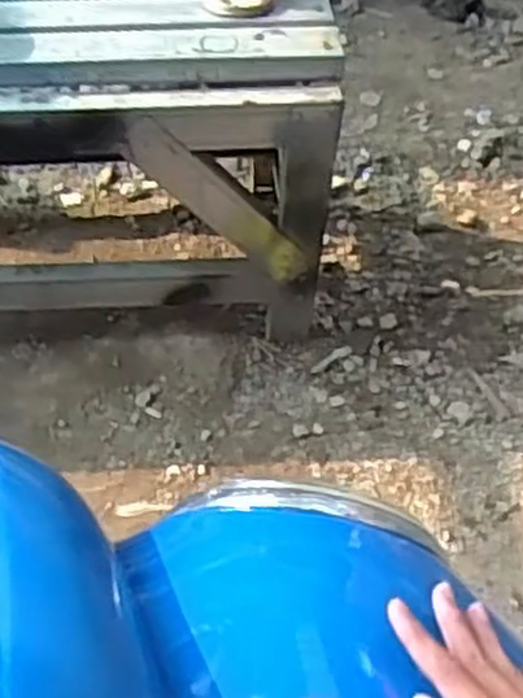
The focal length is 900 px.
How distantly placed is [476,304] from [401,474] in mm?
400

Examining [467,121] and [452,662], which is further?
[467,121]

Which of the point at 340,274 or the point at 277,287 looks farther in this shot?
the point at 340,274

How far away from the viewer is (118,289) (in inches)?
56.07

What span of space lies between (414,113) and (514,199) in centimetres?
31.2

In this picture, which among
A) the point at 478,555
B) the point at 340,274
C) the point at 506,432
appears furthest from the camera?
the point at 340,274

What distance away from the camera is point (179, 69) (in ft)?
3.874

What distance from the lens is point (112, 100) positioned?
3.824 ft

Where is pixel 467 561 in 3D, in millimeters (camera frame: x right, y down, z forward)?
(296, 307, 1297)

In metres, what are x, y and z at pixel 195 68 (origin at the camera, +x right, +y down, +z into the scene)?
(-0.086, -0.358, 1.182)

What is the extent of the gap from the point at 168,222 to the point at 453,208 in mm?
559

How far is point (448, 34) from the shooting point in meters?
2.168

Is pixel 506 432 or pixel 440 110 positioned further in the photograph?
pixel 440 110

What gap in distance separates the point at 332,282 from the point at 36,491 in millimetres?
1107

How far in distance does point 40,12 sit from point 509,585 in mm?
1013

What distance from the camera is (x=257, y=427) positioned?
1.440 meters

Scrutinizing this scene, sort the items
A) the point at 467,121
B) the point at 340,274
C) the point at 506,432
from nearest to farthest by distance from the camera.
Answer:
the point at 506,432 < the point at 340,274 < the point at 467,121

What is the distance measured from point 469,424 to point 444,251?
1.336 ft

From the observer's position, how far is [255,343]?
1.550 meters

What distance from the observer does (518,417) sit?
1.478 metres

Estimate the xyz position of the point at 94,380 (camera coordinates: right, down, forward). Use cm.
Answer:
(-27.7, 5.3, 147.4)

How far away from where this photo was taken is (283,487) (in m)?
0.647

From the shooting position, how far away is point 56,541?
547mm
